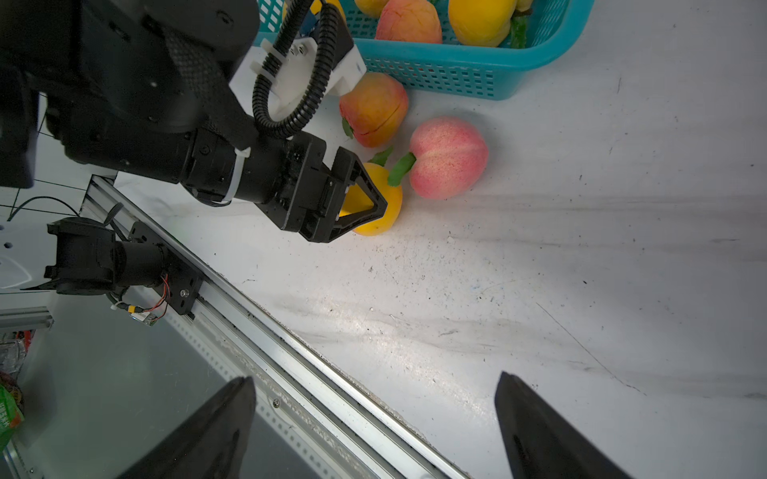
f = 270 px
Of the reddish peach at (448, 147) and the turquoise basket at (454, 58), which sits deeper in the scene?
The reddish peach.
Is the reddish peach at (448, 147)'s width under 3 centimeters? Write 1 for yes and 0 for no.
0
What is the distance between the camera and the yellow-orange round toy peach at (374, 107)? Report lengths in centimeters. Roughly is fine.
27 centimeters.
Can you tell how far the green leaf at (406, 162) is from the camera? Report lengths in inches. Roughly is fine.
10 inches.
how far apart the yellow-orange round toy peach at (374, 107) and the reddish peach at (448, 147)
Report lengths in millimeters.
90 millimeters.
